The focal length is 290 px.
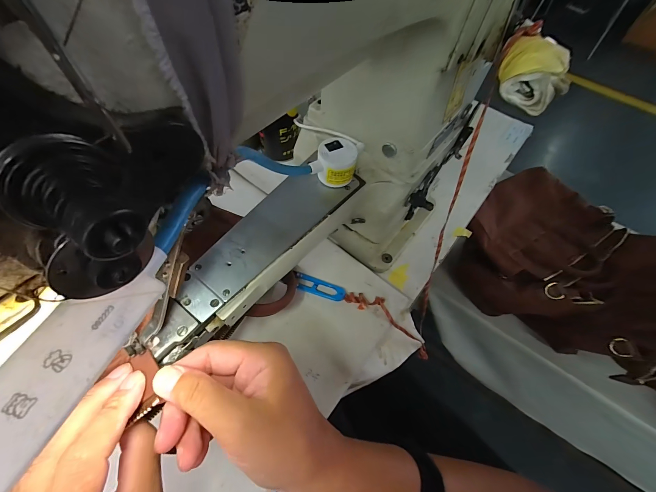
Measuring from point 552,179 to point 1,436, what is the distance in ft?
2.72

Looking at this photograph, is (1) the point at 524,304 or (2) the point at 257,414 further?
(1) the point at 524,304

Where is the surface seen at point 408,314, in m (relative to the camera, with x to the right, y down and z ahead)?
(0.107, 0.091, 0.389)

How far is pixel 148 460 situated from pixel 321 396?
6.83 inches

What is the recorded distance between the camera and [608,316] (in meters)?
0.49

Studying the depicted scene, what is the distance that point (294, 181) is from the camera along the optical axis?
0.28 meters

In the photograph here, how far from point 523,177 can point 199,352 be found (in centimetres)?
72.6

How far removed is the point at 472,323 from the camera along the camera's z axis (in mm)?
629

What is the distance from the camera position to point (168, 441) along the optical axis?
6.96 inches

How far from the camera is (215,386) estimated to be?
18.2cm

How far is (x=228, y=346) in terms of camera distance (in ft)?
0.68

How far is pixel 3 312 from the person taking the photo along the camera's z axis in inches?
3.53

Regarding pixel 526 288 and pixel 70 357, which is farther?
pixel 526 288

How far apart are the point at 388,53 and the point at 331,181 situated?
0.11 meters

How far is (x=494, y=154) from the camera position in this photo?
0.54 metres

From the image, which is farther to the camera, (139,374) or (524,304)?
(524,304)

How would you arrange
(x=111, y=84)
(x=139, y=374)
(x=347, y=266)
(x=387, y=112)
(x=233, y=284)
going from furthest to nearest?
(x=347, y=266) → (x=387, y=112) → (x=233, y=284) → (x=139, y=374) → (x=111, y=84)

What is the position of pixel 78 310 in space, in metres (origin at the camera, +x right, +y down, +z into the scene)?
(-0.082, 0.021, 0.096)

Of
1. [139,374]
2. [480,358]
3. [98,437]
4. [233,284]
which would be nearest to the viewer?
[98,437]

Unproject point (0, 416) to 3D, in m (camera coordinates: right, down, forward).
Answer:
(-0.090, 0.047, 0.080)

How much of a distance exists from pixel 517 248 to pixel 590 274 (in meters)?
0.13

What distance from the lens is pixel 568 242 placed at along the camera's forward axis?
618 millimetres

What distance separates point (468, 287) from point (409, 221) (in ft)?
0.88
